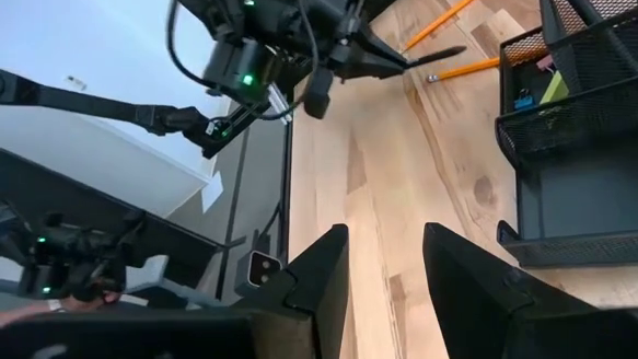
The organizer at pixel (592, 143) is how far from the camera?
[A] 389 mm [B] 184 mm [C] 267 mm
C
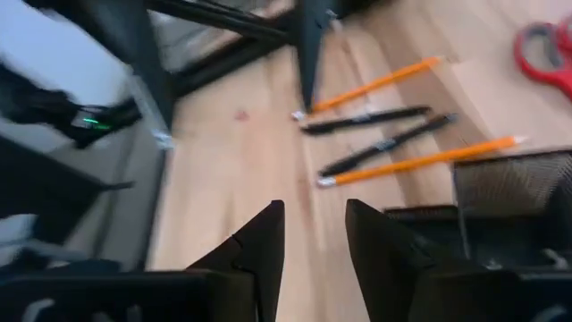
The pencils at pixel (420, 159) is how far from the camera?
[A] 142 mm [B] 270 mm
B
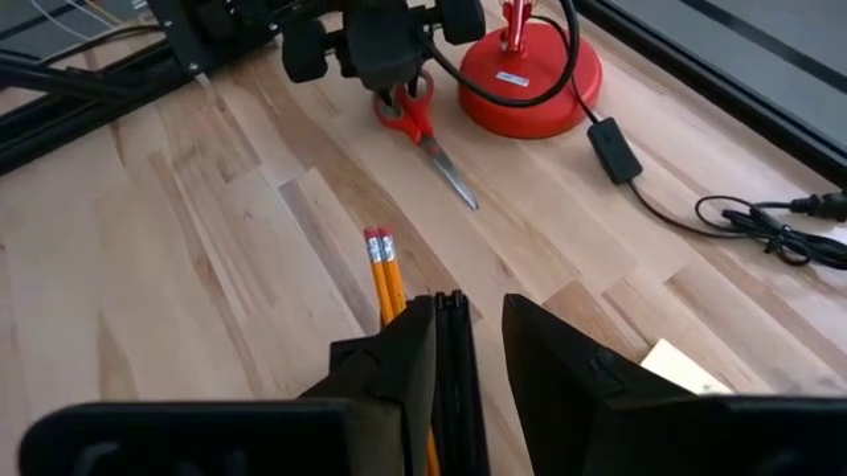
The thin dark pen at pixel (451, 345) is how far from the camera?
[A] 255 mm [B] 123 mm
A
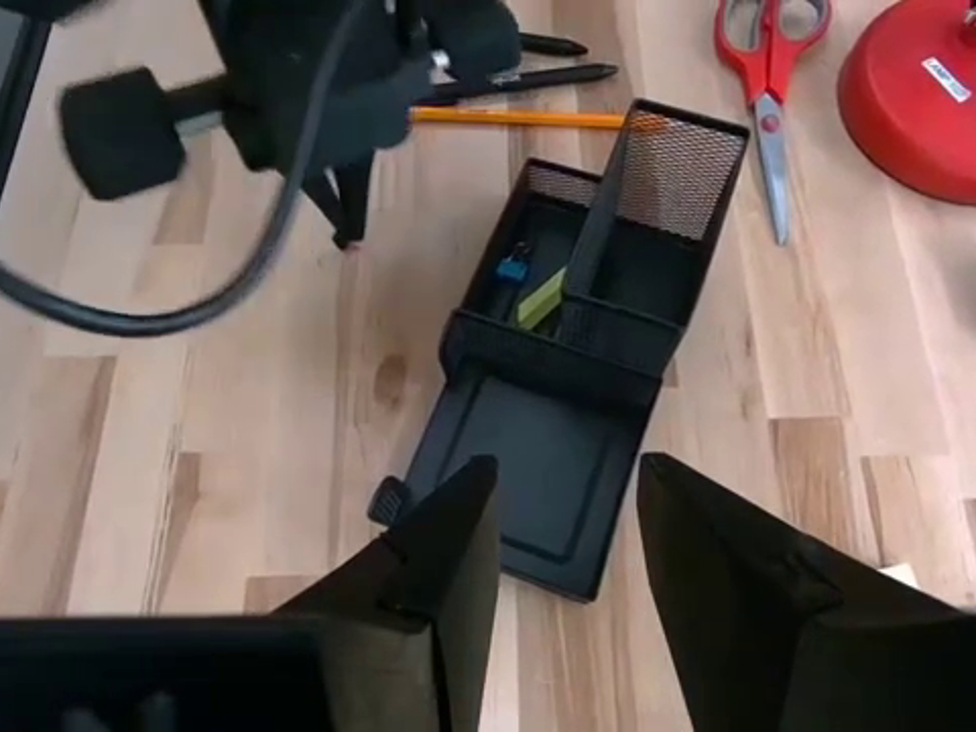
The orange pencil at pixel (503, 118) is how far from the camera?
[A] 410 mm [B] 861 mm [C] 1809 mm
A
